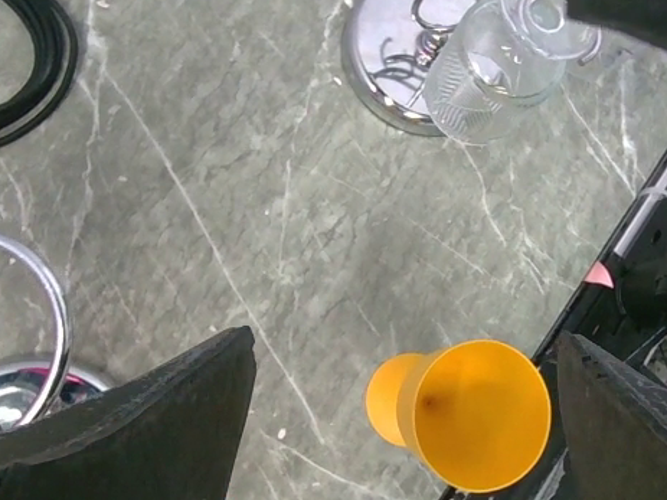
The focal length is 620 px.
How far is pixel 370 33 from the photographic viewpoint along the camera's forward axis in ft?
1.764

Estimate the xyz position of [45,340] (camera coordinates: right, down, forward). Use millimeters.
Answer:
(-200, 64, 469)

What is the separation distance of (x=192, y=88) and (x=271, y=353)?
0.717 ft

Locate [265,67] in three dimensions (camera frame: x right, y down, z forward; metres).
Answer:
(-0.053, -0.150, 0.530)

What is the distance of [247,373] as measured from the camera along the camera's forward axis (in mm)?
149

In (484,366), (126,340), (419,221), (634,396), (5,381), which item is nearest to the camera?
(634,396)

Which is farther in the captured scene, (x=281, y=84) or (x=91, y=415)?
(x=281, y=84)

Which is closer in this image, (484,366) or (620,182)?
(484,366)

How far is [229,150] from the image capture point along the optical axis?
51.3 cm

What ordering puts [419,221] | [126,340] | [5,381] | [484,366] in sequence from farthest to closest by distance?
[419,221]
[126,340]
[5,381]
[484,366]

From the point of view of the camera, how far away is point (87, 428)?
91mm

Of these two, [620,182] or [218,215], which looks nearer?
[218,215]

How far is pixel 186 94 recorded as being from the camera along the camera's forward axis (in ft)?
1.694

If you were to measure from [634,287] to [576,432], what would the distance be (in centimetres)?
44.3

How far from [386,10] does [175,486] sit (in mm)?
503

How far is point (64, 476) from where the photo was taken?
0.255ft

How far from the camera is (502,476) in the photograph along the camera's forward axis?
0.337 metres

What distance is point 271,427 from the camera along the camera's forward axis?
18.92 inches

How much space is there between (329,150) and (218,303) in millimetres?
153

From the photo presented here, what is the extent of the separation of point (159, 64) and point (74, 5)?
0.075m

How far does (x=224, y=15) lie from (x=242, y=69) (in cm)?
4.8

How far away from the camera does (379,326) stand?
50.6 cm

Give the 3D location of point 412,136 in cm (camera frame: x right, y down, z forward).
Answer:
(7.0, -9.9, 54.1)
